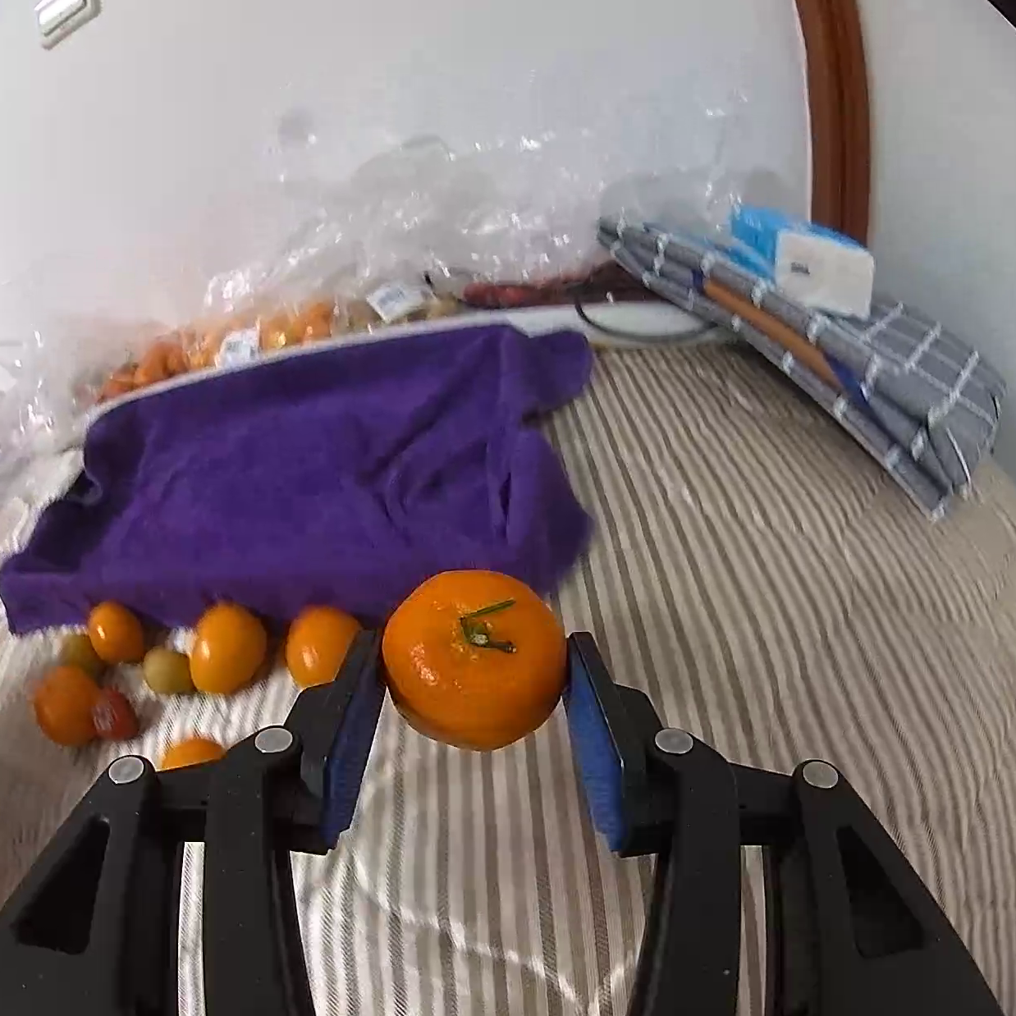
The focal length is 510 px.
The stemmed mandarin is approximately 4.1 centimetres in width.
The distance between the lens and the purple towel is 29.2 centimetres.
The direct distance between the stemmed mandarin at x=474, y=670 and the folded grey checked cloth at x=875, y=368 works out to 26.0 centimetres.
